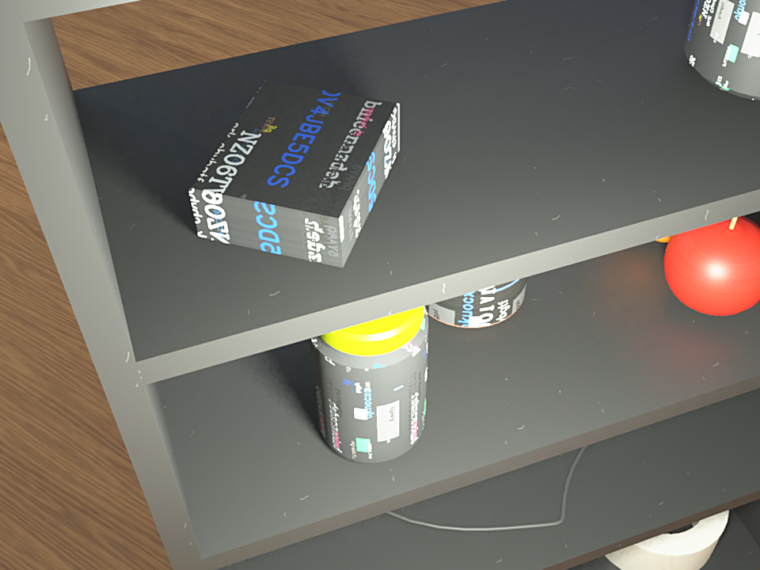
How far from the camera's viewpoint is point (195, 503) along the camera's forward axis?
49.9 centimetres

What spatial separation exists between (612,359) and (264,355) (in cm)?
21.3

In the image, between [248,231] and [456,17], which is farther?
[456,17]

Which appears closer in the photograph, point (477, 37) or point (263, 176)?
point (263, 176)

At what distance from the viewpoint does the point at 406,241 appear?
0.403m

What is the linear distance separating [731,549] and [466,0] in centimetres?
100.0

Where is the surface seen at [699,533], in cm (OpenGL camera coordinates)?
(27.1, -21.1, -78.4)

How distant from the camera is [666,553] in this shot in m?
0.772

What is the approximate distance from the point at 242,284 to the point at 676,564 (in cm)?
55.5

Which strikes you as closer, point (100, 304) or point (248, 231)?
point (100, 304)

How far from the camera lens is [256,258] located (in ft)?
1.302

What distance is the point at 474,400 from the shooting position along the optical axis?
21.39 inches

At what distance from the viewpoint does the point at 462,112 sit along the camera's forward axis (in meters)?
0.467

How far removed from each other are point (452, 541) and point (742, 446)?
239mm

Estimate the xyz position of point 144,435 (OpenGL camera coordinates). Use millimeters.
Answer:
(-100, -64, -391)

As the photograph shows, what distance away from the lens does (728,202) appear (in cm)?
42.1

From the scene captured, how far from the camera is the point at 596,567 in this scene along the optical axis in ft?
2.676
